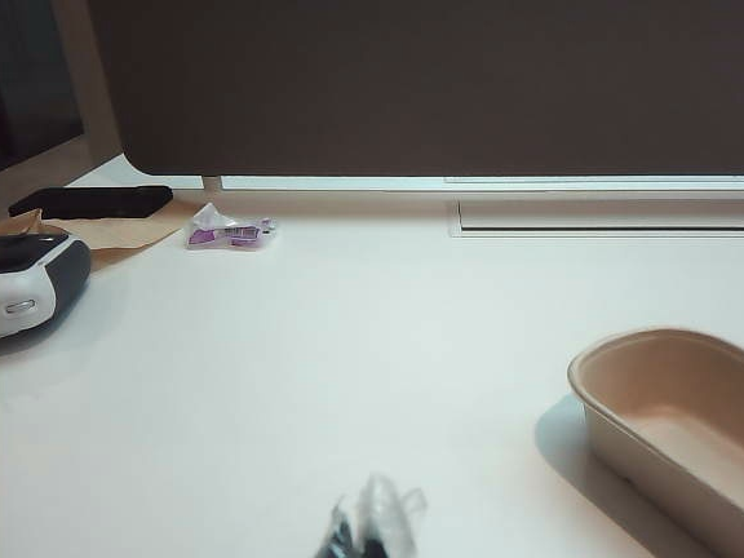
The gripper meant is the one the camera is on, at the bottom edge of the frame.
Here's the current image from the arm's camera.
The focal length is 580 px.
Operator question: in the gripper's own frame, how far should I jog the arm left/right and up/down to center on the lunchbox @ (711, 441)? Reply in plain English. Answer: To center the lunchbox @ (711, 441) on the tool axis, the gripper moves 17.8 cm right and 14.8 cm down.
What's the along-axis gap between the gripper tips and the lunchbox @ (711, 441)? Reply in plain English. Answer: Along the tool axis, the lunchbox @ (711, 441) sits beyond the tool tip by 19.5 cm.
